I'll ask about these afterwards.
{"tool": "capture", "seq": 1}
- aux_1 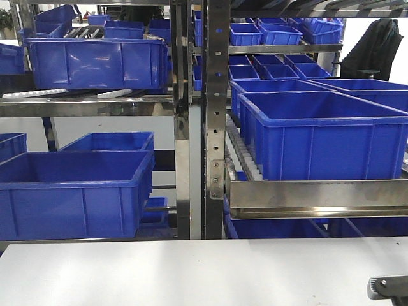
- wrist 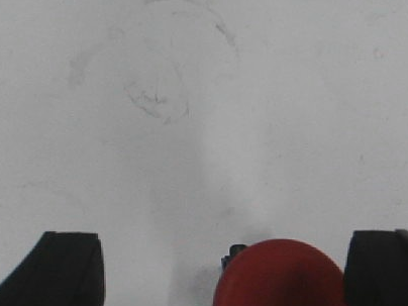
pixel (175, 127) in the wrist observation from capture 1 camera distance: 21.9 cm
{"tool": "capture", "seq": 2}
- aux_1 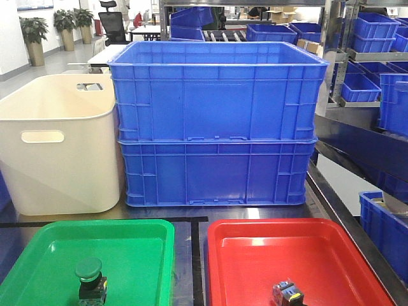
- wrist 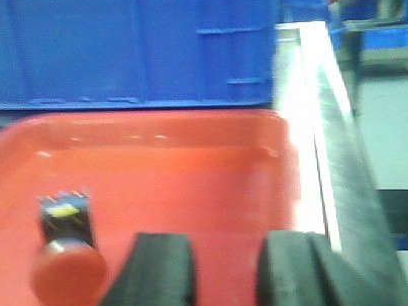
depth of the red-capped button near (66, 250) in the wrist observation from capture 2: 26.5 cm
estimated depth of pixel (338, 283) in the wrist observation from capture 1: 14.3 cm
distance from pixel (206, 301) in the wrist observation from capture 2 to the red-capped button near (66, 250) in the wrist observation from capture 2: 7.8 cm
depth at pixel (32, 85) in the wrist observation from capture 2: 55.7 cm
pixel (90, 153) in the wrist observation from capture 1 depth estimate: 21.5 cm
